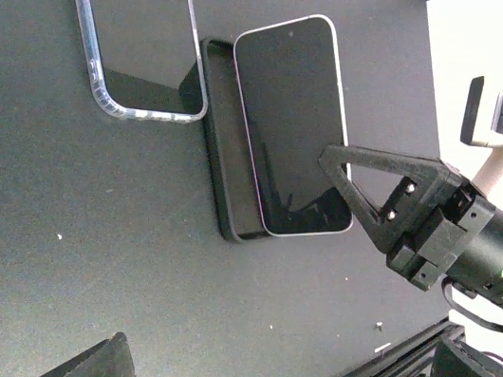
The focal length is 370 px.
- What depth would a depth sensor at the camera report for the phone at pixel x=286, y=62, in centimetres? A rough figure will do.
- About 25 centimetres.
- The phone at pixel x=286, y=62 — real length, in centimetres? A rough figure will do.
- About 14 centimetres.
